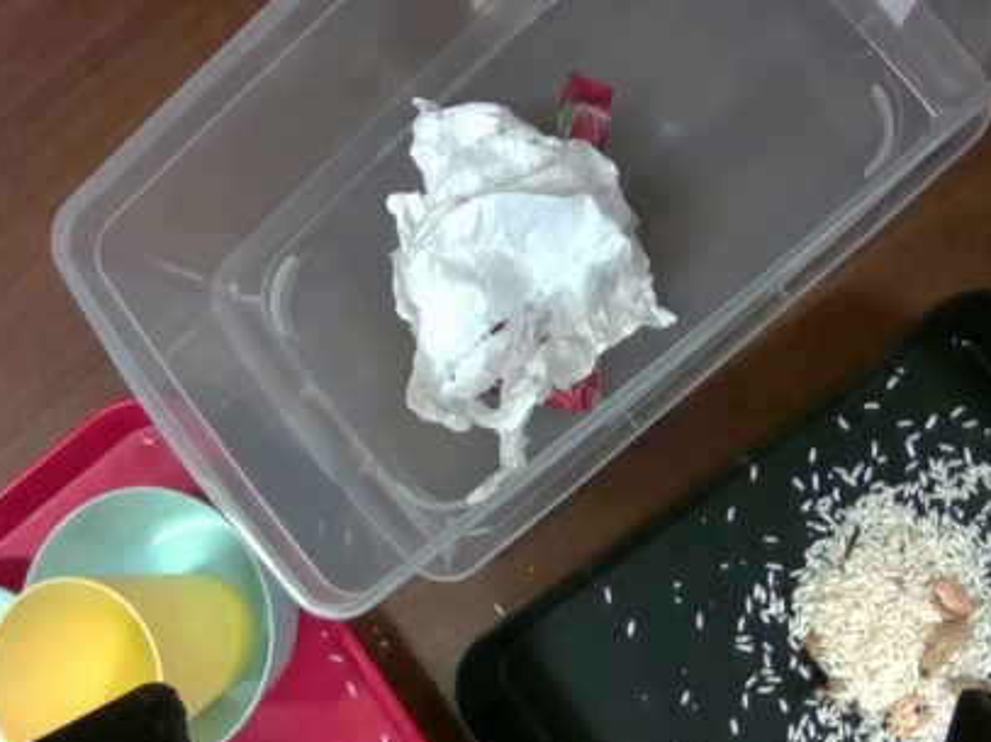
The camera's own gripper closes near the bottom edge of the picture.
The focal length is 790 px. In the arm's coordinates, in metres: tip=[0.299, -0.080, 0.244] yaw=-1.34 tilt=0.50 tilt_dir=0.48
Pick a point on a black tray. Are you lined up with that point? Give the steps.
Black tray: pixel (580, 721)
Going straight down, the gripper lands at: (645, 545)
Offset right in the picture ≈ -0.028 m
Offset up in the picture ≈ -0.079 m
Picture right, in the arm's axes = (cos(yaw), sin(yaw)) = (cos(-1.34), sin(-1.34)) = (0.229, -0.973)
Picture up, in the arm's axes = (-sin(yaw), cos(yaw)) = (0.973, 0.229)
Move = offset right × picture right + offset up × picture up = -0.028 × (0.229, -0.973) + (-0.079) × (0.973, 0.229) = (-0.083, 0.009) m
Goal = tip + move = (0.299, -0.080) + (-0.083, 0.009) = (0.216, -0.071) m
Distance to move = √((-0.083)² + 0.009²) = 0.083 m
Lined up (within 0.02 m)? 0.083 ≥ 0.02, so no
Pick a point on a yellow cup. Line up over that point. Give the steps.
Yellow cup: pixel (191, 619)
Going straight down, the gripper lands at: (645, 545)
Offset right in the picture ≈ -0.181 m
Offset up in the picture ≈ -0.029 m
Picture right, in the arm's axes = (cos(yaw), sin(yaw)) = (cos(-1.34), sin(-1.34)) = (0.229, -0.973)
Picture up, in the arm's axes = (-sin(yaw), cos(yaw)) = (0.973, 0.229)
Move = offset right × picture right + offset up × picture up = -0.181 × (0.229, -0.973) + (-0.029) × (0.973, 0.229) = (-0.070, 0.169) m
Goal = tip + move = (0.299, -0.080) + (-0.070, 0.169) = (0.229, 0.089) m
Distance to move = √((-0.070)² + 0.169²) = 0.183 m
Lined up to begin with (within 0.02 m)? 0.183 ≥ 0.02, so no
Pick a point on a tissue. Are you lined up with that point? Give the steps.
Tissue: pixel (519, 259)
Going straight down, the gripper lands at: (645, 545)
Offset right in the picture ≈ -0.048 m
Offset up in the picture ≈ 0.116 m
Picture right, in the arm's axes = (cos(yaw), sin(yaw)) = (cos(-1.34), sin(-1.34)) = (0.229, -0.973)
Picture up, in the arm's axes = (-sin(yaw), cos(yaw)) = (0.973, 0.229)
Move = offset right × picture right + offset up × picture up = -0.048 × (0.229, -0.973) + 0.116 × (0.973, 0.229) = (0.102, 0.073) m
Goal = tip + move = (0.299, -0.080) + (0.102, 0.073) = (0.401, -0.007) m
Distance to move = √(0.102² + 0.073²) = 0.125 m
Lined up (within 0.02 m)? 0.125 ≥ 0.02, so no
